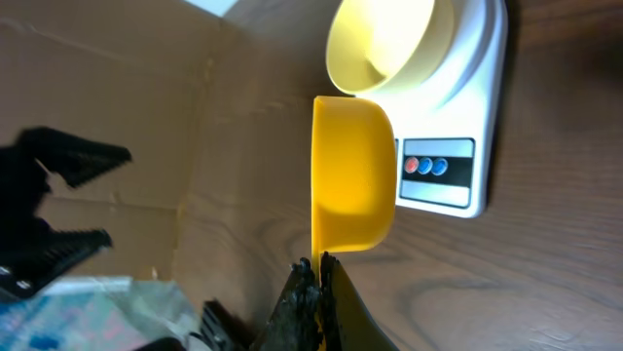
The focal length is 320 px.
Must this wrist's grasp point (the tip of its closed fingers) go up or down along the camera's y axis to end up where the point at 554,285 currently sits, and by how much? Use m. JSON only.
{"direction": "down", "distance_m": 0.038}

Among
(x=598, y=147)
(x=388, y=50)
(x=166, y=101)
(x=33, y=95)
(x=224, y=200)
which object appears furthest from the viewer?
(x=166, y=101)

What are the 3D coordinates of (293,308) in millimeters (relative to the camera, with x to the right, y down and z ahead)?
(-3, 29, 68)

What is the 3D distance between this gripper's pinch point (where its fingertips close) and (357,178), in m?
0.04

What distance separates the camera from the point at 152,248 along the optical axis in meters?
0.90

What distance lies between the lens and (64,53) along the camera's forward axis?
763 mm

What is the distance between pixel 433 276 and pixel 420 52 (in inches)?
7.23

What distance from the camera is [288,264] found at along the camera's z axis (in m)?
0.45

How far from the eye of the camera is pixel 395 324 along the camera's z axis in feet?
0.96

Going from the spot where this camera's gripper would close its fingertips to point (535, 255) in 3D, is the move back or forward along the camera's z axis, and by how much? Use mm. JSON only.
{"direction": "forward", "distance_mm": 119}

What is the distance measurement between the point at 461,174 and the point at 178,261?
842mm

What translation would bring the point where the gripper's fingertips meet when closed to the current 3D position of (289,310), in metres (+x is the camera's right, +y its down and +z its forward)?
(-0.004, -0.006, -0.027)

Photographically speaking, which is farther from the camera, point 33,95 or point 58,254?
point 33,95

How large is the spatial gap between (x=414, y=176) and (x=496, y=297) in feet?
0.37

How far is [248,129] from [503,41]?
19.03 inches

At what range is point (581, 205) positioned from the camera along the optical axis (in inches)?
7.83

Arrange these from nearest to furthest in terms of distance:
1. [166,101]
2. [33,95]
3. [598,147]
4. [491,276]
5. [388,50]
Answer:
1. [598,147]
2. [491,276]
3. [388,50]
4. [33,95]
5. [166,101]

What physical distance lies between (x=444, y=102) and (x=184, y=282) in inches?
30.85

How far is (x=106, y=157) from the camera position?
0.978 ft

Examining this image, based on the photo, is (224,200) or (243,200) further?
(224,200)

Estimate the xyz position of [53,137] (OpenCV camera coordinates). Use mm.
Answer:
(-233, -33, 285)

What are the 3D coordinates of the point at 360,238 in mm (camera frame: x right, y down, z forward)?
(17, 21, 101)

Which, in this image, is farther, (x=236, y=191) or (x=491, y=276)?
(x=236, y=191)

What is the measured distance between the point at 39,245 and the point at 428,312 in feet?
1.00

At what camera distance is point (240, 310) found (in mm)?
544

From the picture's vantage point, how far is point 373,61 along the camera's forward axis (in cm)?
31.5

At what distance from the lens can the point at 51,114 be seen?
0.75 m
